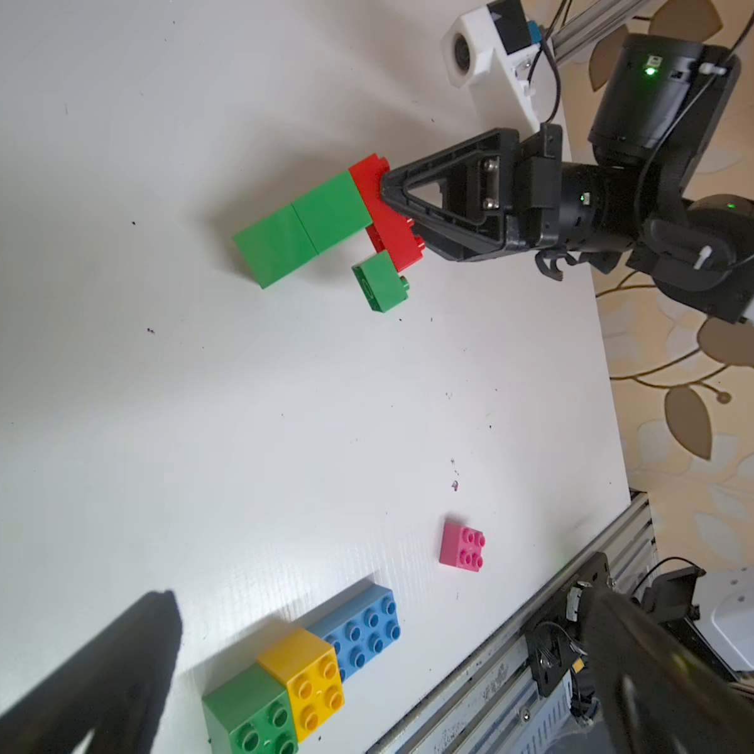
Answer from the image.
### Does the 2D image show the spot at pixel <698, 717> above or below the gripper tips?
Below.

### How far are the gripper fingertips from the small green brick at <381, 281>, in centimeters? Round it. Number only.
20

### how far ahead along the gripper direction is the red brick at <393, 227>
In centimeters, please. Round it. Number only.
22

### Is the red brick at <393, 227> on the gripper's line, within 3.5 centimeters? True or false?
False.

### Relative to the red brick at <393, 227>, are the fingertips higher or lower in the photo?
Lower.

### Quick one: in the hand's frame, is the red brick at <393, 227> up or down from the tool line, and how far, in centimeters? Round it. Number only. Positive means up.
5

